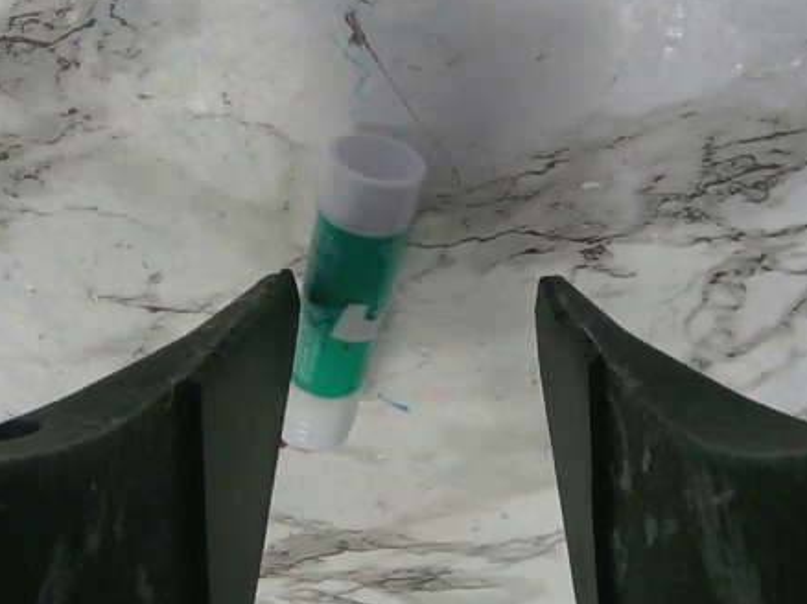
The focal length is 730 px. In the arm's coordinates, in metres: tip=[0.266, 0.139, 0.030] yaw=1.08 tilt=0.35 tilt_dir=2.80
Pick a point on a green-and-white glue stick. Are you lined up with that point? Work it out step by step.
Green-and-white glue stick: at (373, 175)
Spot straight below the gripper: (421, 241)
Gap right in the picture ≈ -0.009 m
Gap up in the picture ≈ 0.023 m
Picture right, in the arm's axes = (cos(yaw), sin(yaw)) = (cos(1.08), sin(1.08)) = (0.471, 0.882)
Picture up, in the arm's axes = (-sin(yaw), cos(yaw)) = (-0.882, 0.471)
Move = gap right * picture right + gap up * picture up = -0.009 * (0.471, 0.882) + 0.023 * (-0.882, 0.471) = (-0.025, 0.003) m
New position = tip + move = (0.266, 0.139) + (-0.025, 0.003) = (0.241, 0.142) m
Distance to move = sqrt((-0.025)^2 + 0.003^2) = 0.025 m
Lined up (within 0.02 m)? 0.025 >= 0.02, so no
